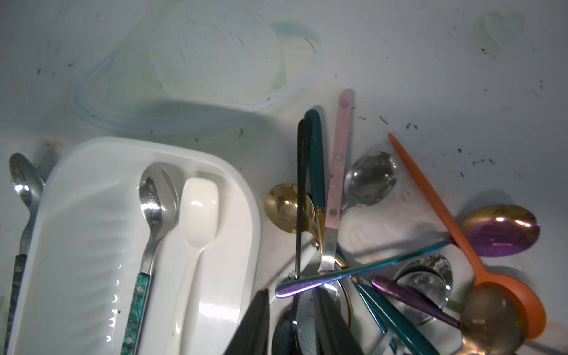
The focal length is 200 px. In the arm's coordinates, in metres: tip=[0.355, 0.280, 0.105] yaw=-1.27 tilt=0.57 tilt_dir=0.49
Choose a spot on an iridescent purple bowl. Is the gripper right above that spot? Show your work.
Iridescent purple bowl: at (501, 231)
Where the gripper would land: (298, 252)
Error right in the image: about 0.159 m
Error up in the image: about 0.022 m
Image right, in the arm's axes = (cos(yaw), sin(yaw)) = (cos(-1.27), sin(-1.27)) = (0.296, -0.955)
Image up, in the arm's axes = (-sin(yaw), cos(yaw)) = (0.955, 0.296)
Move = error right * image right + error up * image up = 0.159 * (0.296, -0.955) + 0.022 * (0.955, 0.296) = (0.068, -0.145) m
Goal = tip + move = (0.355, 0.280) + (0.068, -0.145) = (0.423, 0.135) m
Distance to move = sqrt(0.068^2 + (-0.145)^2) = 0.160 m
Lined up (within 0.02 m)? 0.160 >= 0.02, so no
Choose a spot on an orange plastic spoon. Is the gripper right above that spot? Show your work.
Orange plastic spoon: at (445, 214)
Where the gripper would land: (298, 252)
Error right in the image: about 0.126 m
Error up in the image: about 0.032 m
Image right, in the arm's axes = (cos(yaw), sin(yaw)) = (cos(-1.27), sin(-1.27)) = (0.296, -0.955)
Image up, in the arm's axes = (-sin(yaw), cos(yaw)) = (0.955, 0.296)
Move = error right * image right + error up * image up = 0.126 * (0.296, -0.955) + 0.032 * (0.955, 0.296) = (0.068, -0.111) m
Goal = tip + move = (0.355, 0.280) + (0.068, -0.111) = (0.423, 0.169) m
Distance to move = sqrt(0.068^2 + (-0.111)^2) = 0.130 m
Lined up (within 0.02 m)? 0.130 >= 0.02, so no
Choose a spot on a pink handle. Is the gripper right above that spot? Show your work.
Pink handle: at (337, 172)
Where the gripper would land: (298, 252)
Error right in the image: about 0.036 m
Error up in the image: about 0.066 m
Image right, in the arm's axes = (cos(yaw), sin(yaw)) = (cos(-1.27), sin(-1.27)) = (0.296, -0.955)
Image up, in the arm's axes = (-sin(yaw), cos(yaw)) = (0.955, 0.296)
Move = error right * image right + error up * image up = 0.036 * (0.296, -0.955) + 0.066 * (0.955, 0.296) = (0.074, -0.015) m
Goal = tip + move = (0.355, 0.280) + (0.074, -0.015) = (0.429, 0.265) m
Distance to move = sqrt(0.074^2 + (-0.015)^2) = 0.076 m
Lined up (within 0.02 m)? 0.076 >= 0.02, so no
